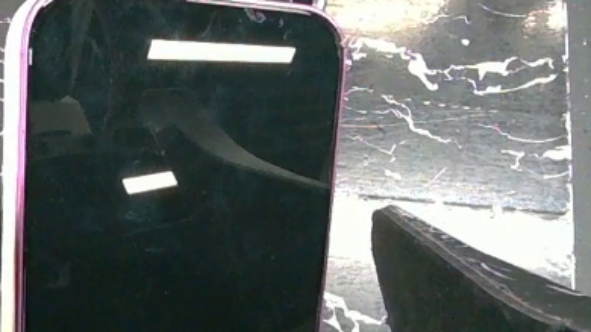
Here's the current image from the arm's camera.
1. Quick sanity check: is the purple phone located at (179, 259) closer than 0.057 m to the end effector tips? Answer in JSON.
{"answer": true}
